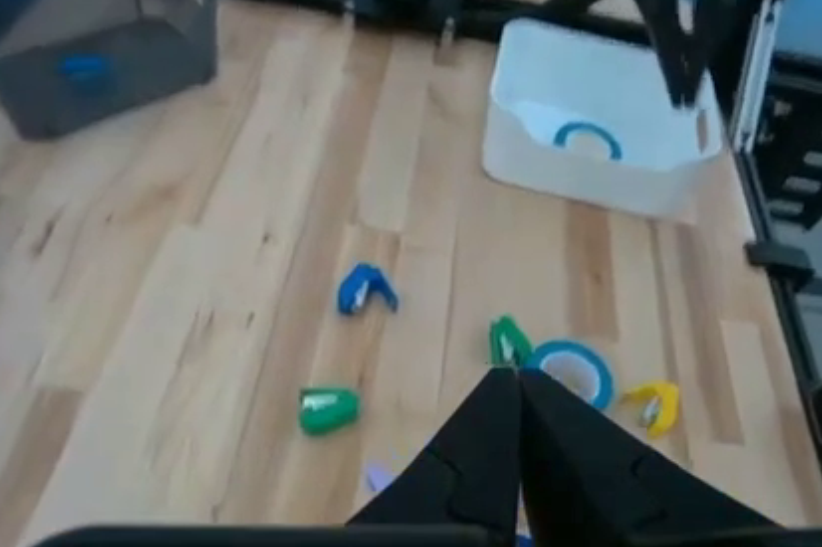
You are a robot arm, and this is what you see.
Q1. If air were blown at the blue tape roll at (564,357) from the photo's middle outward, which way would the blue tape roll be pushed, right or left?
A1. right

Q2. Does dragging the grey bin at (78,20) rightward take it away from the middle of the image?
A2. no

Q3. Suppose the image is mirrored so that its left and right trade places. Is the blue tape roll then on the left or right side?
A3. left

